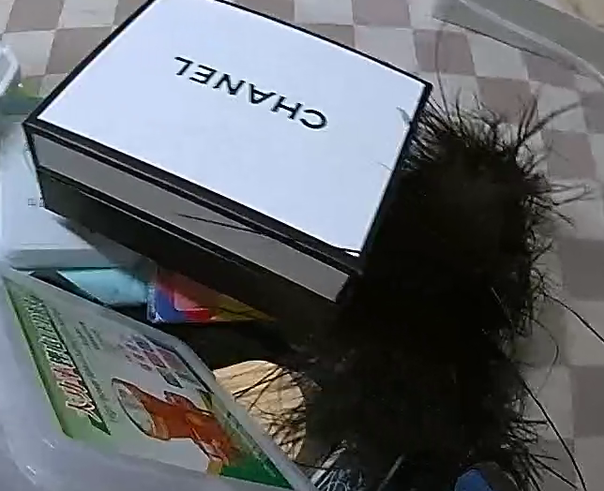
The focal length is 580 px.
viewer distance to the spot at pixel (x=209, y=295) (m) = 0.22
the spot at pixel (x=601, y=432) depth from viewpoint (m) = 0.27
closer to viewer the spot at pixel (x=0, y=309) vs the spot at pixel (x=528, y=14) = spot at pixel (x=0, y=309)
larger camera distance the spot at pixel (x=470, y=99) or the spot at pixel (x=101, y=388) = spot at pixel (x=470, y=99)
